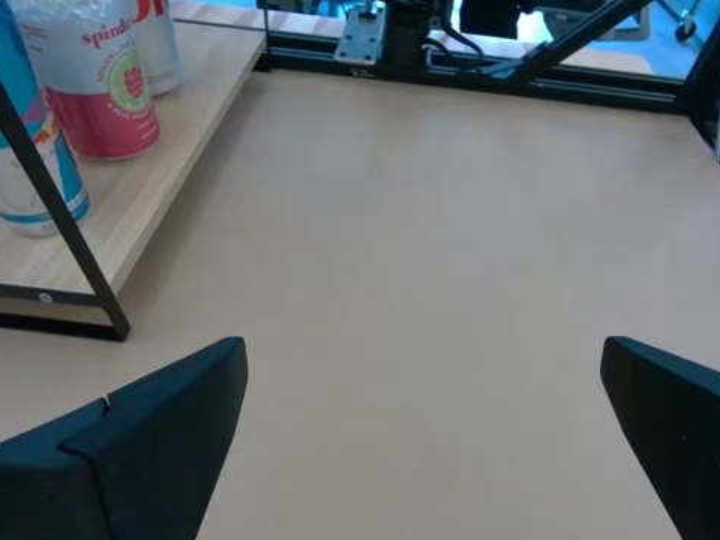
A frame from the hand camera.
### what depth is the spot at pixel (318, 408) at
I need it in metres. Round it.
Approximately 0.30m.

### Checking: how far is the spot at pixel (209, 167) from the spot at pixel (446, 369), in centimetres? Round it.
Best guess: 29cm.

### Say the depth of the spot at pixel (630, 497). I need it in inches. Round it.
It's 11in away.

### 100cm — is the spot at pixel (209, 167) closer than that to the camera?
Yes

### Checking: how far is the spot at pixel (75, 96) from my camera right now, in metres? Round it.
Depth: 0.33m.

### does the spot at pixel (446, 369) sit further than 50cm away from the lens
No

